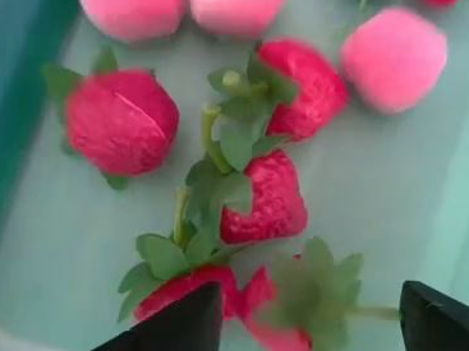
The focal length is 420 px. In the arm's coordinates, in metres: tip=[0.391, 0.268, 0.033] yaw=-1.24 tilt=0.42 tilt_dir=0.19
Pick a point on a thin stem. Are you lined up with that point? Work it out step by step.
Thin stem: at (211, 112)
Spot straight below the gripper: (304, 293)
Offset right in the picture ≈ -0.027 m
Offset up in the picture ≈ 0.051 m
Picture right, in the arm's axes = (cos(yaw), sin(yaw)) = (cos(-1.24), sin(-1.24)) = (0.325, -0.946)
Picture up, in the arm's axes = (-sin(yaw), cos(yaw)) = (0.946, 0.325)
Move = offset right * picture right + offset up * picture up = -0.027 * (0.325, -0.946) + 0.051 * (0.946, 0.325) = (0.039, 0.042) m
New position = tip + move = (0.391, 0.268) + (0.039, 0.042) = (0.430, 0.310) m
Length of the move = sqrt(0.039^2 + 0.042^2) = 0.057 m
Lined up (within 0.02 m)? 0.057 >= 0.02, so no
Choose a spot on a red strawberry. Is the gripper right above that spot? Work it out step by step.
Red strawberry: at (120, 109)
Spot straight below the gripper: (304, 293)
Offset right in the picture ≈ -0.052 m
Offset up in the picture ≈ 0.052 m
Picture right, in the arm's axes = (cos(yaw), sin(yaw)) = (cos(-1.24), sin(-1.24)) = (0.325, -0.946)
Picture up, in the arm's axes = (-sin(yaw), cos(yaw)) = (0.946, 0.325)
Move = offset right * picture right + offset up * picture up = -0.052 * (0.325, -0.946) + 0.052 * (0.946, 0.325) = (0.032, 0.066) m
New position = tip + move = (0.391, 0.268) + (0.032, 0.066) = (0.423, 0.334) m
Length of the move = sqrt(0.032^2 + 0.066^2) = 0.073 m
Lined up (within 0.02 m)? 0.073 >= 0.02, so no
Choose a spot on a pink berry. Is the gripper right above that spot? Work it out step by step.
Pink berry: at (237, 14)
Spot straight below the gripper: (304, 293)
Offset right in the picture ≈ -0.020 m
Offset up in the picture ≈ 0.082 m
Picture right, in the arm's axes = (cos(yaw), sin(yaw)) = (cos(-1.24), sin(-1.24)) = (0.325, -0.946)
Picture up, in the arm's axes = (-sin(yaw), cos(yaw)) = (0.946, 0.325)
Move = offset right * picture right + offset up * picture up = -0.020 * (0.325, -0.946) + 0.082 * (0.946, 0.325) = (0.071, 0.046) m
New position = tip + move = (0.391, 0.268) + (0.071, 0.046) = (0.462, 0.314) m
Length of the move = sqrt(0.071^2 + 0.046^2) = 0.085 m
Lined up (within 0.02 m)? 0.085 >= 0.02, so no
